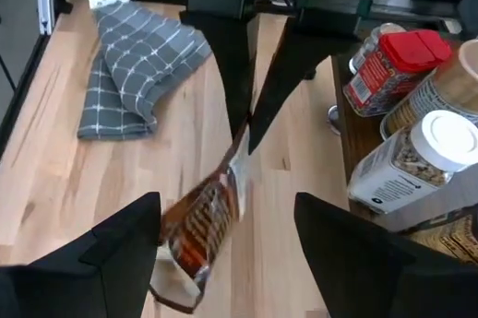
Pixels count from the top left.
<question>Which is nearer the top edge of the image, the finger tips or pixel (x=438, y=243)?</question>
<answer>The finger tips.</answer>
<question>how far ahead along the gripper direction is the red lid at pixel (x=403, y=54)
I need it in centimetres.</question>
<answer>Approximately 20 cm.</answer>
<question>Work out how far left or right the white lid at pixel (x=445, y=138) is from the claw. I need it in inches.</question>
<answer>Right by 6 in.</answer>
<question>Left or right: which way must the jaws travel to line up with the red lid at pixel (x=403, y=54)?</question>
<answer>Right.</answer>
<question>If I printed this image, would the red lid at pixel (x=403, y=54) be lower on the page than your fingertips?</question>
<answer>No.</answer>
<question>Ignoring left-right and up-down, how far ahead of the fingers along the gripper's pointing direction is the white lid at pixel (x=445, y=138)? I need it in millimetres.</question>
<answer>Approximately 104 mm.</answer>
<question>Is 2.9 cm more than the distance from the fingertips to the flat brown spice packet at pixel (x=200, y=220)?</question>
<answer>Yes.</answer>
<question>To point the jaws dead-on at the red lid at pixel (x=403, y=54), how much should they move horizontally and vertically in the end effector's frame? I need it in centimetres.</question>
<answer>Right by 18 cm and up by 4 cm.</answer>
